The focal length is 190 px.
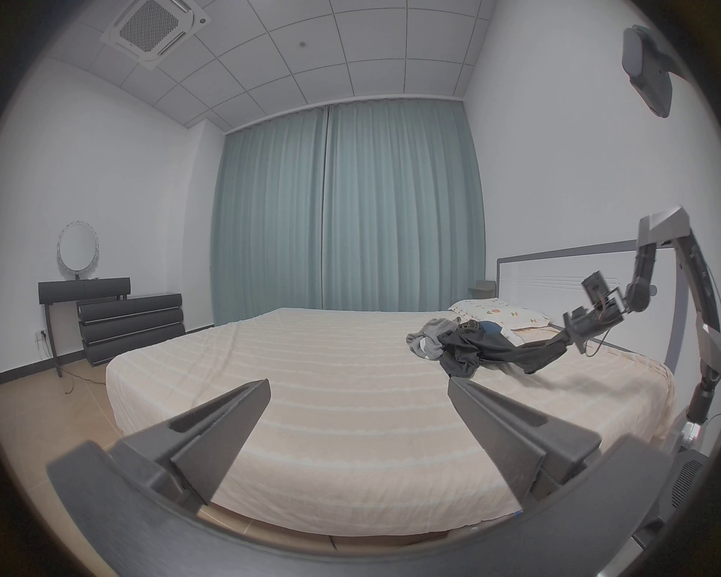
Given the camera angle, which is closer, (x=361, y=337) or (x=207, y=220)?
(x=361, y=337)

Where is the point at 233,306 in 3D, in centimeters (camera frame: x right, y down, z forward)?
(-161.5, 23.9, 219.8)

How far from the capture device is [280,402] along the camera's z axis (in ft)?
1.333

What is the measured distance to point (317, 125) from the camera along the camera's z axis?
191.2 cm

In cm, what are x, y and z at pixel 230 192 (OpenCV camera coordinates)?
(-172.3, -127.2, 212.6)

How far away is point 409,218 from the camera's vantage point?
6.013ft

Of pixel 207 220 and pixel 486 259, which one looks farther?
pixel 207 220

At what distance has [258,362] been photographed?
1.974 feet

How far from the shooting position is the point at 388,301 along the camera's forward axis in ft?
6.237

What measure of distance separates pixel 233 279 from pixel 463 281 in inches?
104.59

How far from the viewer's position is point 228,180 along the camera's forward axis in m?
2.127

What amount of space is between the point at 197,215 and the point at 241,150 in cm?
107.7

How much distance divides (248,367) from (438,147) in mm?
2476

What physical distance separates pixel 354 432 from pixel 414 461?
0.419 ft

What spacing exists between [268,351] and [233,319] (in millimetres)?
1974

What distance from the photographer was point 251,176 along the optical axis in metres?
2.066

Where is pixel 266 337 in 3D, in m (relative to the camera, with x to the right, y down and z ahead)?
(-0.454, 0.239, 0.872)

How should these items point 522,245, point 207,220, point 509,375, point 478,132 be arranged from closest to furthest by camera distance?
point 509,375 → point 522,245 → point 478,132 → point 207,220

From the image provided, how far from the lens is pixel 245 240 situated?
83.04 inches

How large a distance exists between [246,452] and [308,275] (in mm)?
1834

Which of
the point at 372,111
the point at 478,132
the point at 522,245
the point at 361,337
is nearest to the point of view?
the point at 361,337

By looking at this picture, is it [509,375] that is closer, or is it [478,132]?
[509,375]

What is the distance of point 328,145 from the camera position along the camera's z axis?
6.240ft
